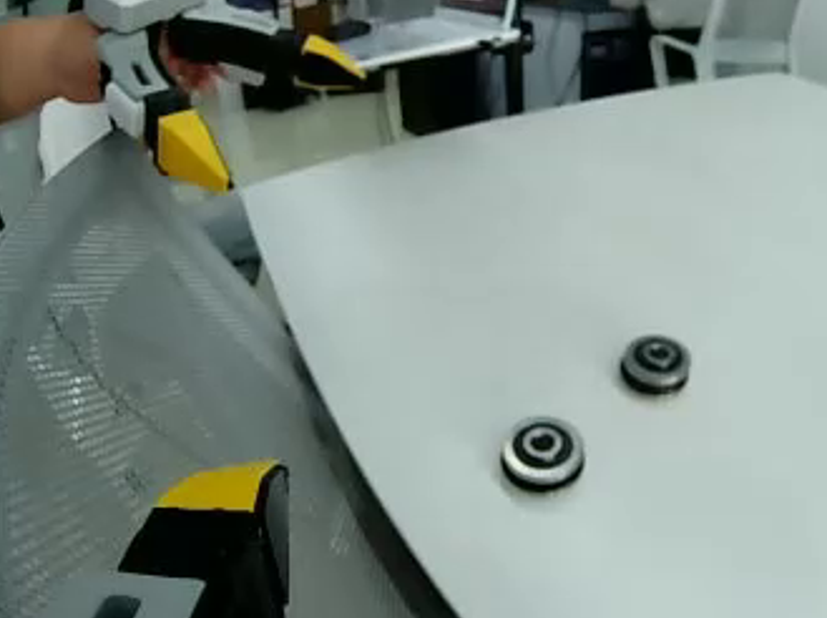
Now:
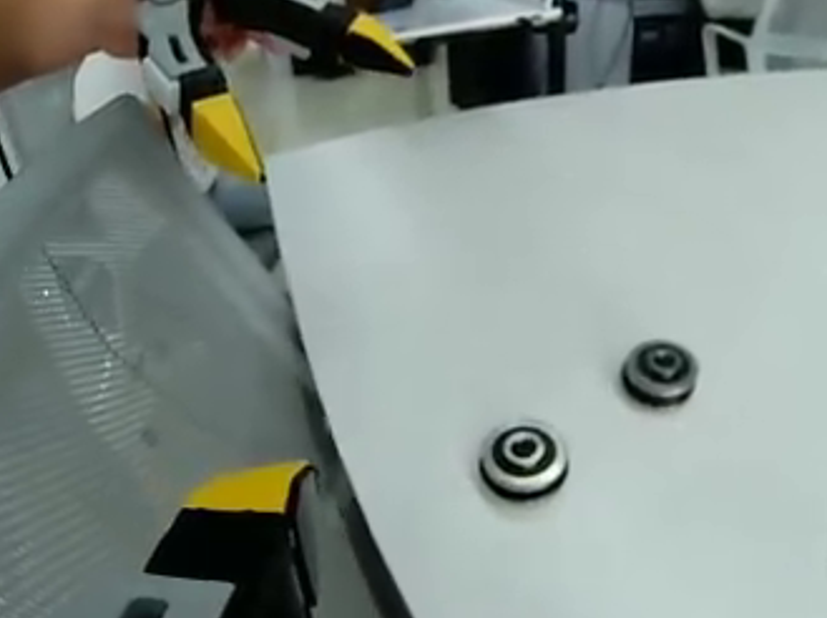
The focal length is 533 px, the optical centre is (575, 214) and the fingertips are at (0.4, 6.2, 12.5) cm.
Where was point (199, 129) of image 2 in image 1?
[165, 142]
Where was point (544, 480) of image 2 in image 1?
[564, 471]
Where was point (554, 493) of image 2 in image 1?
[573, 483]
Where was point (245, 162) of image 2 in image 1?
[212, 170]
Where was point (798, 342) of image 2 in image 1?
[778, 329]
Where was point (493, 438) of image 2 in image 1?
[512, 435]
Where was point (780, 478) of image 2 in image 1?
[781, 456]
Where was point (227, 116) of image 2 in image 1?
[193, 128]
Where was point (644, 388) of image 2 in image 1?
[643, 378]
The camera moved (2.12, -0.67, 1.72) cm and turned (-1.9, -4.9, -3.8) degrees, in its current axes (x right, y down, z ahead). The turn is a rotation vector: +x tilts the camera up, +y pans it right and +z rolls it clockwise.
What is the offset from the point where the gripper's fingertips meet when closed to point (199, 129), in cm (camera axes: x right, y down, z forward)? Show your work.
Match in image 1: (165, 142)
Lens distortion: too large to triangulate
Estimated depth ≈ 22.5 cm
Right of the camera ≈ -19.6 cm
Down from the camera ≈ -4.4 cm
From the fingertips = (right, down, depth) - fingertips = (-19.6, -4.4, 22.5) - (0.4, 6.2, 12.5) = (-20.0, -10.6, 10.0) cm
Would the fingertips close on that exact spot? no
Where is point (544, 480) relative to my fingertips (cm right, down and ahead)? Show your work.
Match in image 1: (564, 471)
Lens distortion: noticeable, but triangulation still works here
Without the rotation = (564, 471) rotated by (1.9, 4.9, 3.8) degrees = (593, 450)
Disparity in x = 593 - 544 = 49 px
Pixels from centre = 593 - 575 = 18 px
Depth = (focal length · move right - pixels from centre · move ahead) / disparity = (533 · 2.12 - 18 · 1.72) / 49 = (1129.96 - 30.96) / 49 = 1099 / 49 = 22.4 cm
Right of the camera ≈ -1.5 cm
Down from the camera ≈ 12.3 cm
From the fingertips = (right, down, depth) - fingertips = (-1.5, 12.3, 22.4) - (0.4, 6.2, 12.5) = (-1.9, 6.1, 9.9) cm
Would the fingertips close on that exact spot? no
